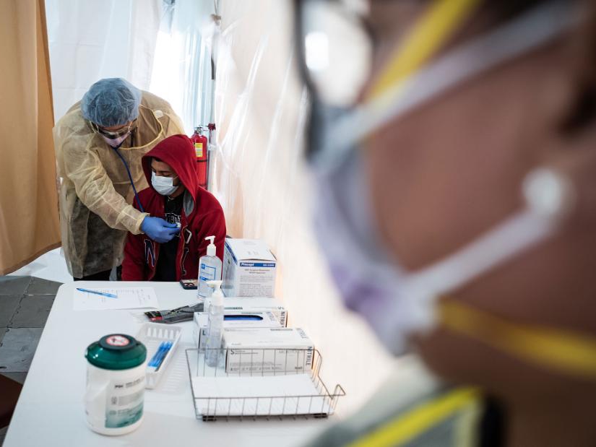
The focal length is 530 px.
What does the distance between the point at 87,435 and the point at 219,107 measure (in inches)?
89.8

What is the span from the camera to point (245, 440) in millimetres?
1110

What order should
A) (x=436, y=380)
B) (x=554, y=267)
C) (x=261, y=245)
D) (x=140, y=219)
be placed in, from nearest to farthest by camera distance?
(x=554, y=267) < (x=436, y=380) < (x=261, y=245) < (x=140, y=219)

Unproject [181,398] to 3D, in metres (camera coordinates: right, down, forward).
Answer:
(-0.27, 0.41, 1.24)

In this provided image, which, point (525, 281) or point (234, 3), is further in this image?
point (234, 3)

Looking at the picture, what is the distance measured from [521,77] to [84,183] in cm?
252

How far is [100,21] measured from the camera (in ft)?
11.6

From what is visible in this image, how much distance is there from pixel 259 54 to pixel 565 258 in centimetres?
179

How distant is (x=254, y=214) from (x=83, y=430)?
1.21m

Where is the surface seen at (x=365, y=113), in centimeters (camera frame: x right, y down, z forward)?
(5, -8, 38)

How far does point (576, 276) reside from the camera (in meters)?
0.30

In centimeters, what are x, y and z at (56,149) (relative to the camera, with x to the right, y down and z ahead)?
(-128, -39, 274)

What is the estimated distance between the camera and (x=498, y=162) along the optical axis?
31 cm

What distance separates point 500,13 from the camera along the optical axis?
12.5 inches

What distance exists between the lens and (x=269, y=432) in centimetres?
114

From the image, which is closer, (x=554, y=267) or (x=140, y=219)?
(x=554, y=267)

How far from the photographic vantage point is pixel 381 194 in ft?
1.21

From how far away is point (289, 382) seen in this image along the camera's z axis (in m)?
1.30

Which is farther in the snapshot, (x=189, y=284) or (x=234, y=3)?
(x=234, y=3)

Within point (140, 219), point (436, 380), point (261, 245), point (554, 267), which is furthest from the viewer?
point (140, 219)

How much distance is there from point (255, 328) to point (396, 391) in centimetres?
97

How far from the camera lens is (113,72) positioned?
3606 mm

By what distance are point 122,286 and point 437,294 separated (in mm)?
1742
